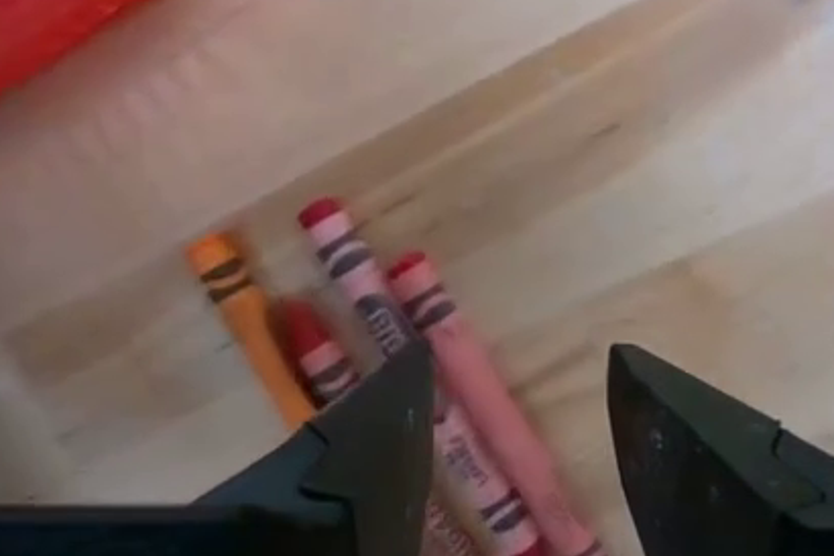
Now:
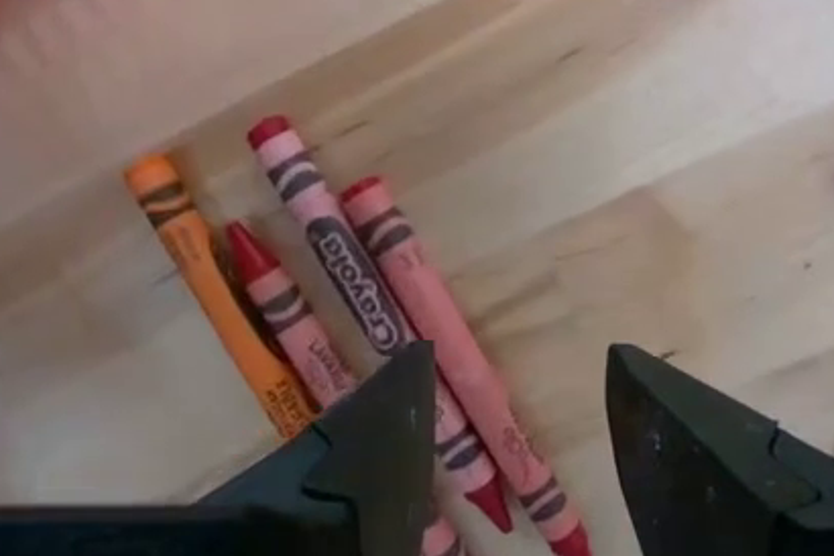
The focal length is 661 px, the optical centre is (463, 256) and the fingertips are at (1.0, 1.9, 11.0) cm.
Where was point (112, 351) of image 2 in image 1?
[177, 413]
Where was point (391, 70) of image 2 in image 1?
[435, 148]
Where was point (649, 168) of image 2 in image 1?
[688, 239]
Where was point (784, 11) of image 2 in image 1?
[822, 85]
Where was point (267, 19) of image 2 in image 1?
[317, 104]
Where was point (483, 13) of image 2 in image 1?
[521, 93]
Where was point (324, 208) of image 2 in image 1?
[372, 286]
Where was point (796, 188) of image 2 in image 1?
out of view
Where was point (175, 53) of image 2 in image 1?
[232, 139]
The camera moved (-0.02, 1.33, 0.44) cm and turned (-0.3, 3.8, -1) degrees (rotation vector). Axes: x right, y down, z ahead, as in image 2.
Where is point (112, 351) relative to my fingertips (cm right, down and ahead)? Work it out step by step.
In image 1: (177, 413)
Lens distortion: small
With the camera's turn undone = (177, 413) rotated by (0.3, -3.8, 1) degrees = (121, 409)
Disparity in y = 409 − 351 = 58 px
Pixels from centre = 409 − 256 = 153 px
Depth = (focal length × move down − pixels from centre × move ahead) / disparity = (661 × 1.33 − 153 × 0.44) / 58 = (879.13 − 67.32) / 58 = 811.81 / 58 = 14.0 cm
Right of the camera = (x − centre x) × depth / focal length = (112 − 463) × 14.0 / 661 = -7.4 cm
Down from the camera = (y − centre y) × depth / focal length = (351 − 256) × 14.0 / 661 = 2.0 cm
From the fingertips = (right, down, depth) − fingertips = (-7.4, 2.0, 14.0) − (1.0, 1.9, 11.0) = (-8.4, 0.1, 3.0) cm
Is that point where the fingertips would close? no
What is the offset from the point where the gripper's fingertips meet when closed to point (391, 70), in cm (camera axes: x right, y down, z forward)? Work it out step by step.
In image 1: (435, 148)
Lens distortion: small
With the camera's turn undone = (435, 148) rotated by (0.3, -3.8, 1) degrees = (393, 143)
Disparity in y = 143 − 70 = 73 px
Pixels from centre = 143 − 256 = -113 px
Depth = (focal length × move down − pixels from centre × move ahead) / disparity = (661 × 1.33 − (-113) × 0.44) / 73 = (879.13 − (-49.72)) / 73 = 928.85 / 73 = 12.7 cm
Right of the camera = (x − centre x) × depth / focal length = (391 − 463) × 12.7 / 661 = -1.4 cm
Down from the camera = (y − centre y) × depth / focal length = (70 − 256) × 12.7 / 661 = -3.6 cm
From the fingertips = (right, down, depth) − fingertips = (-1.4, -3.6, 12.7) − (1.0, 1.9, 11.0) = (-2.4, -5.5, 1.7) cm
Is that point where the fingertips would close? no
